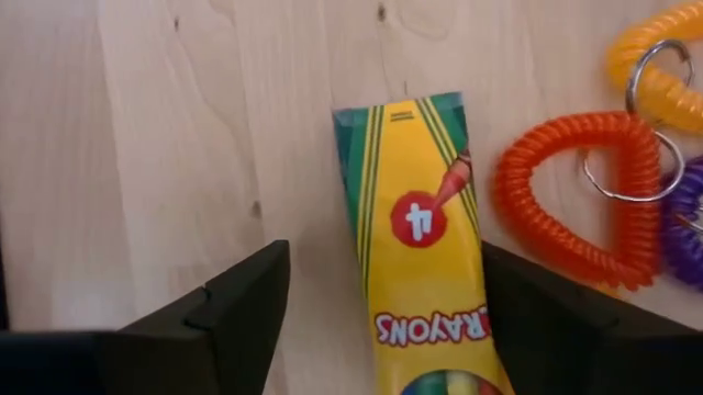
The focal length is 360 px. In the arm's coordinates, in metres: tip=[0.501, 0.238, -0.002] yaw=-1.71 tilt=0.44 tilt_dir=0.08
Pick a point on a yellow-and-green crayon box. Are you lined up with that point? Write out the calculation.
Yellow-and-green crayon box: at (401, 138)
Going straight down, the gripper lands at: (384, 257)
Offset right in the image ~ 0.004 m
Offset up in the image ~ 0.031 m
Image right, in the arm's axes = (cos(yaw), sin(yaw)) = (cos(-1.71), sin(-1.71)) = (-0.139, -0.990)
Image up, in the arm's axes = (-sin(yaw), cos(yaw)) = (0.990, -0.139)
Move = offset right * image right + offset up * image up = 0.004 * (-0.139, -0.990) + 0.031 * (0.990, -0.139) = (0.030, -0.008) m
Goal = tip + move = (0.501, 0.238) + (0.030, -0.008) = (0.531, 0.230) m
Distance to move = sqrt(0.030**2 + (-0.008)**2) = 0.031 m
Lined up (within 0.02 m)? 0.031 >= 0.02, so no
